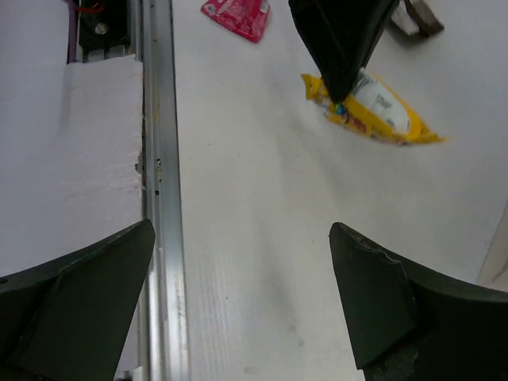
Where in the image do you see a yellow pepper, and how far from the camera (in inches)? no yellow pepper in this image
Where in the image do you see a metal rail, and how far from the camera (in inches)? x=159, y=159, 14.4 inches
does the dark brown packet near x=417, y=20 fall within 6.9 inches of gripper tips no
